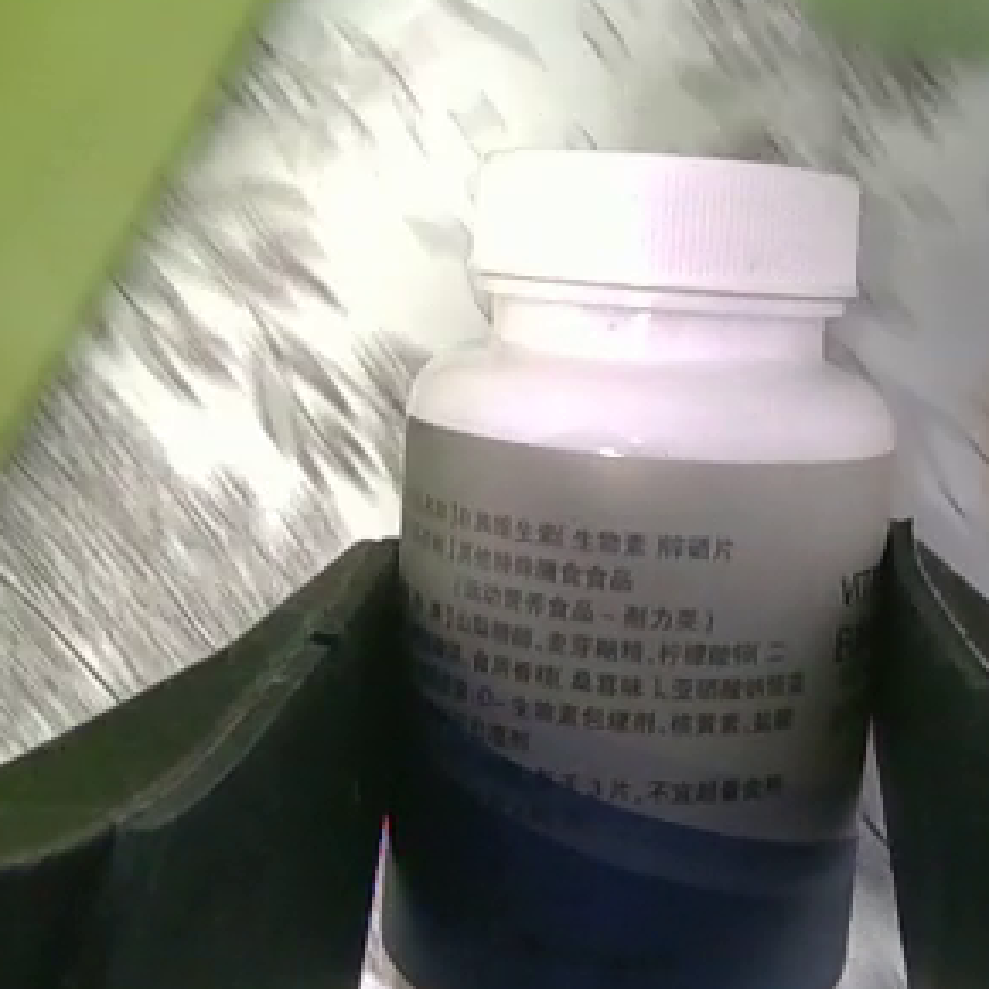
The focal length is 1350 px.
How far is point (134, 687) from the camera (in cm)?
20.7
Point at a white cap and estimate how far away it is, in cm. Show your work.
Location: (646, 223)
Opposite edges: (478, 209), (856, 238)
Size in pixels = sqrt((856 - 478)**2 + (238 - 209)**2) = 379 px
True size ~ 3.6 cm
Depth = focal length * true size / size in pixels = 1350 * 3.6 / 379 = 12.8 cm
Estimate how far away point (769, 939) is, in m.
0.125
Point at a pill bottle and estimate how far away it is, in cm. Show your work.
Location: (646, 479)
Opposite edges: (408, 613), (861, 636)
Size in pixels = sqrt((861 - 408)**2 + (636 - 613)**2) = 454 px
True size ~ 4.3 cm
Depth = focal length * true size / size in pixels = 1350 * 4.3 / 454 = 12.8 cm
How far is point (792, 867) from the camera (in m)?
0.126
